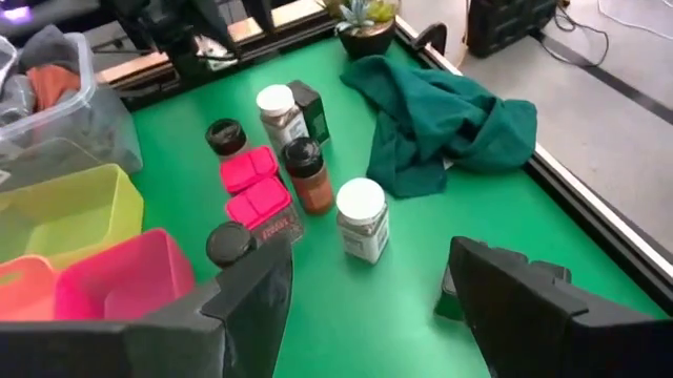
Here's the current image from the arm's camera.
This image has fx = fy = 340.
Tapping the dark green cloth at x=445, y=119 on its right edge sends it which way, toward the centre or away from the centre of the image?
toward the centre
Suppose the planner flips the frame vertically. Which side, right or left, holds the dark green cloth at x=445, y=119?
right
